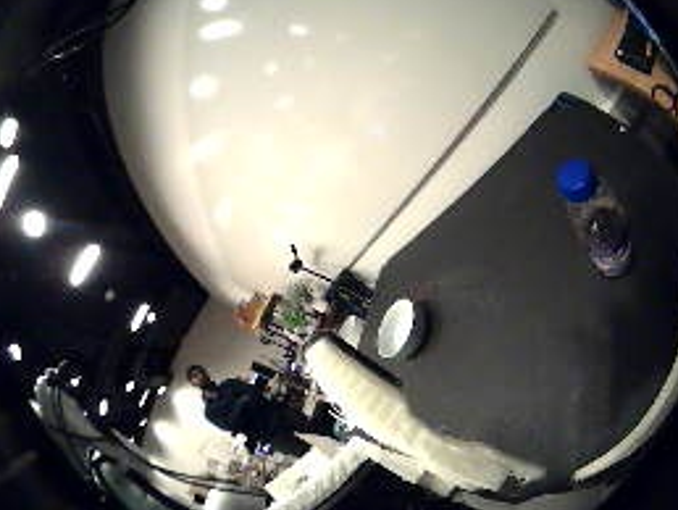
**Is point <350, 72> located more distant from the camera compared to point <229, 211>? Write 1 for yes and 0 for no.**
0

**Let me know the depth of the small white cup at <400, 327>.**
0.631 m

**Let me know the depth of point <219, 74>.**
0.568 m

